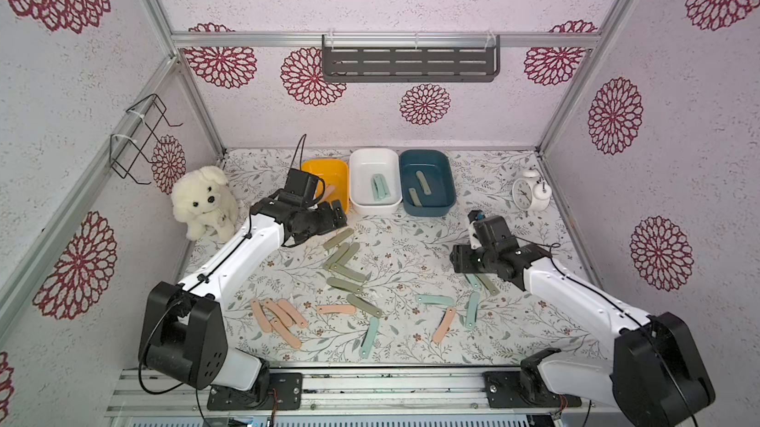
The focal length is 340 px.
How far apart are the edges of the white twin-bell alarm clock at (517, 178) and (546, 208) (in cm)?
11.9
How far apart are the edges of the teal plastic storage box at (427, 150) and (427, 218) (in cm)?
23.3
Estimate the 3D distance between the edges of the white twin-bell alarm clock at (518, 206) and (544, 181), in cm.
11.8
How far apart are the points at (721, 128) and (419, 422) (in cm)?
83.7
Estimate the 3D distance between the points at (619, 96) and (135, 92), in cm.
124.3
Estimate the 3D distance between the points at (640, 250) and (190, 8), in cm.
130.2
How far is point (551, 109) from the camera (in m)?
1.154
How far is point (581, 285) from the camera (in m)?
0.531
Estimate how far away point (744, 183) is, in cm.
61.5
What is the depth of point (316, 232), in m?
0.762
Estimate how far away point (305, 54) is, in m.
1.002
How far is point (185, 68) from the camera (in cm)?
100.0
